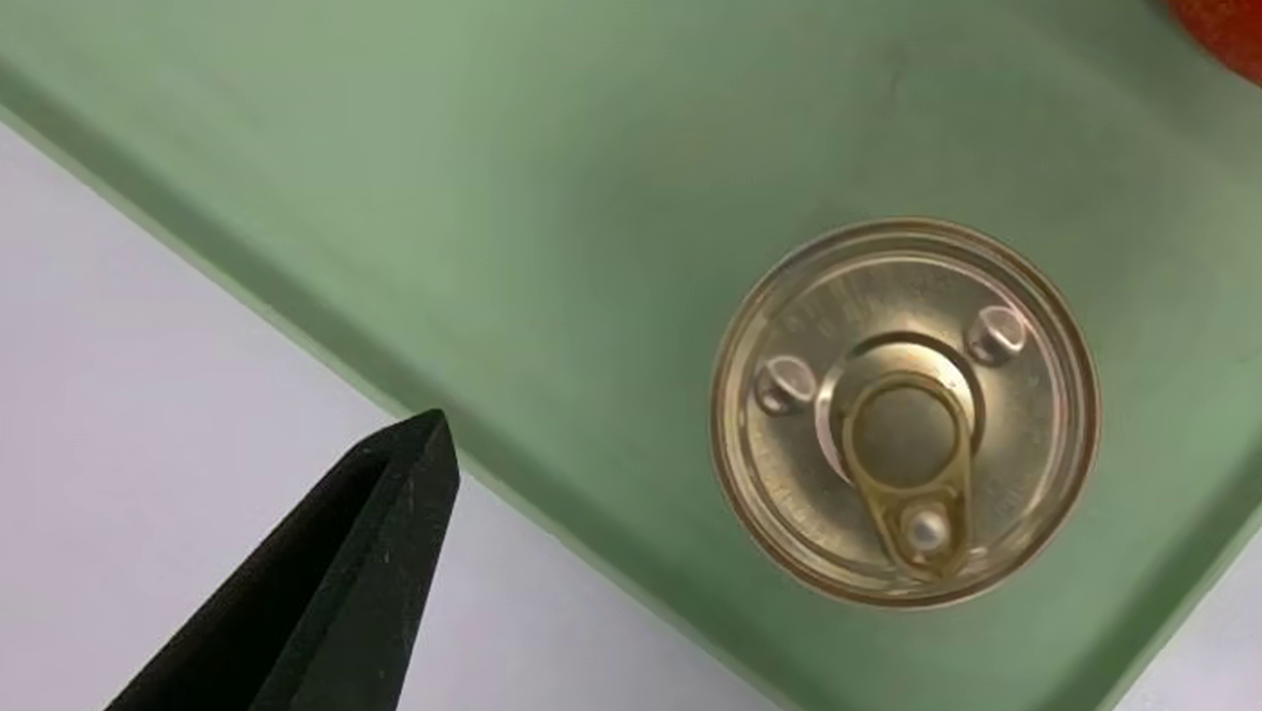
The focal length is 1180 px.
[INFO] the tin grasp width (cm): 6
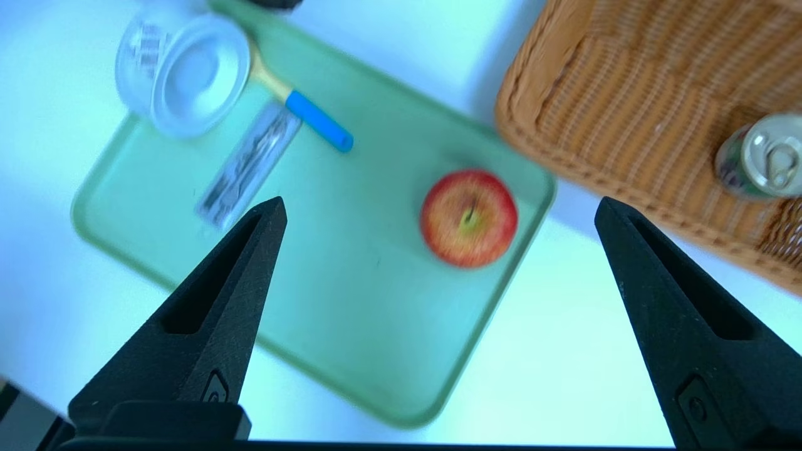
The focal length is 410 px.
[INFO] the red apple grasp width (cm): 7
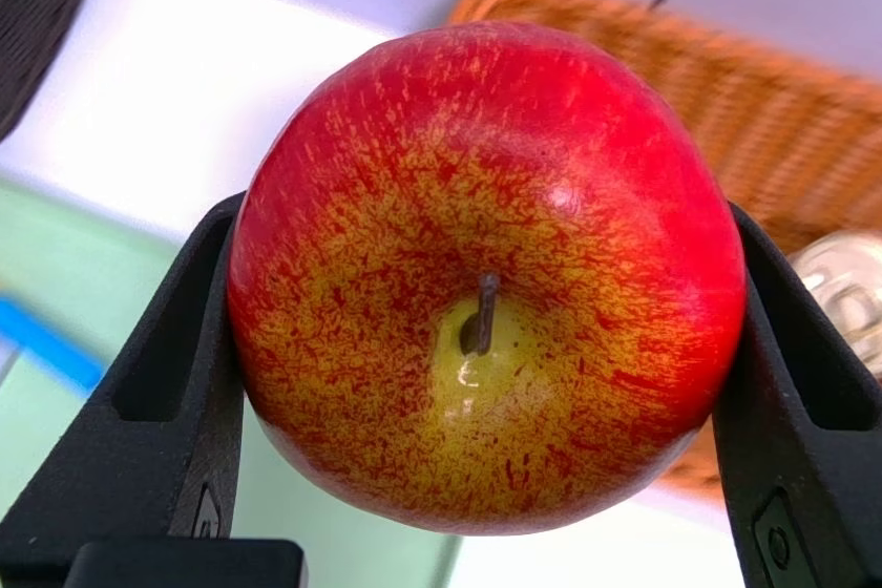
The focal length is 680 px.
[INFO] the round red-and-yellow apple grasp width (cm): 7
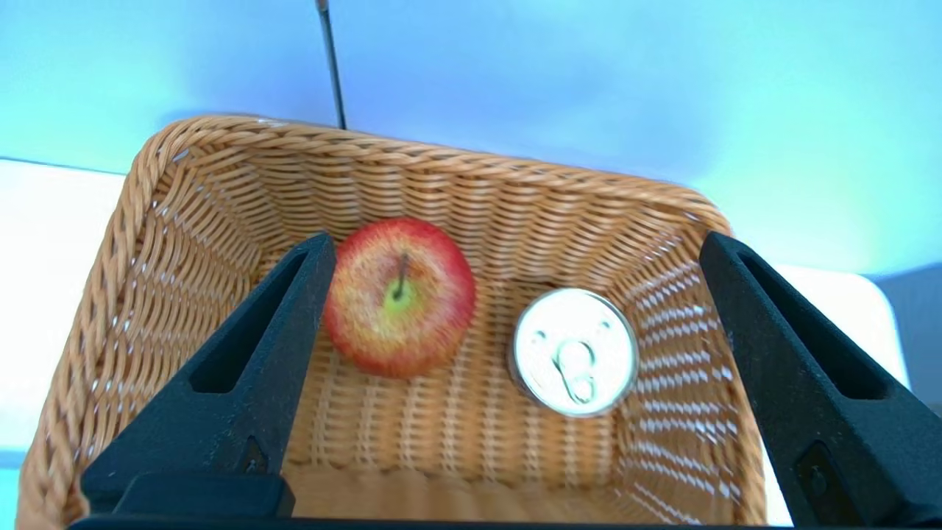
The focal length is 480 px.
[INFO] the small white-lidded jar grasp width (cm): 7
